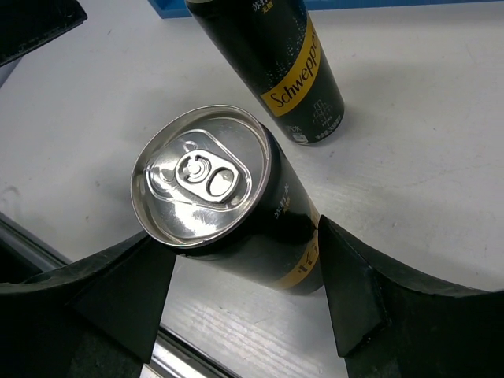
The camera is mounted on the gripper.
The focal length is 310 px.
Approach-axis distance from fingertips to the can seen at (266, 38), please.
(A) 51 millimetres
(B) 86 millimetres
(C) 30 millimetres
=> B
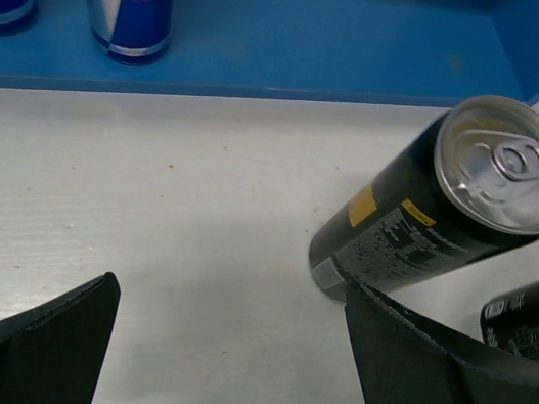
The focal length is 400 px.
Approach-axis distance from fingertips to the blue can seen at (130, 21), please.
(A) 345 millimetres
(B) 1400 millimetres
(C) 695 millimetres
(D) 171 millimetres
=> D
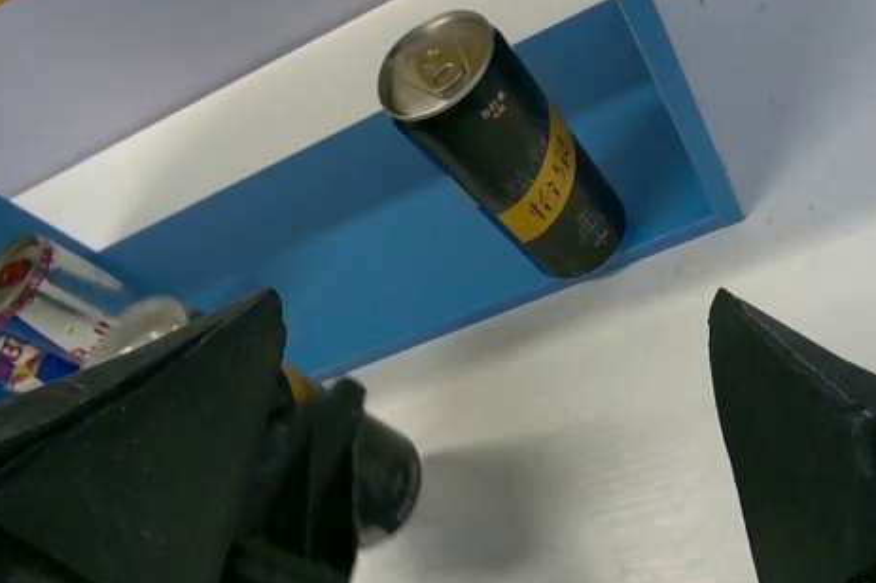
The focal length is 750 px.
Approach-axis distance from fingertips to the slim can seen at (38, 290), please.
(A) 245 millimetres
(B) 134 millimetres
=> B
